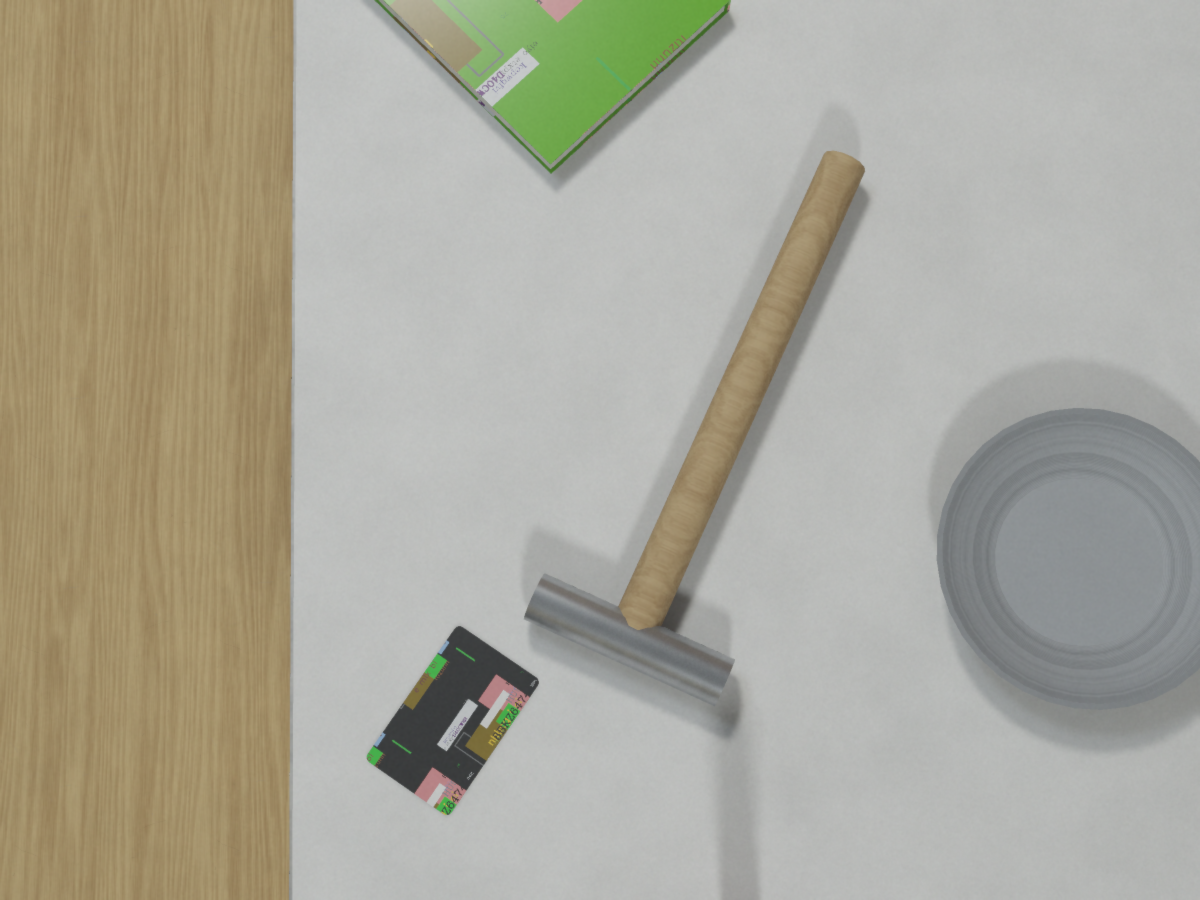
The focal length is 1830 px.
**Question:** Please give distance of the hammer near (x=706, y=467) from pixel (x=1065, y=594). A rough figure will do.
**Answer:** 8in

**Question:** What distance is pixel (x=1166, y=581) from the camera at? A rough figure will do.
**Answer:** 39in

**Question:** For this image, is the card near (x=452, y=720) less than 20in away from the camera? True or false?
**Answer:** false

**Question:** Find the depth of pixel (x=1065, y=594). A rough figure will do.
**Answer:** 39in

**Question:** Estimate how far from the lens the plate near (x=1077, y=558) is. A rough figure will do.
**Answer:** 39in

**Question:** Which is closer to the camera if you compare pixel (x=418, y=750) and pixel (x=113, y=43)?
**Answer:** pixel (x=418, y=750)

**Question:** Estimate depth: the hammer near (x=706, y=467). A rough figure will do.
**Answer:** 38in

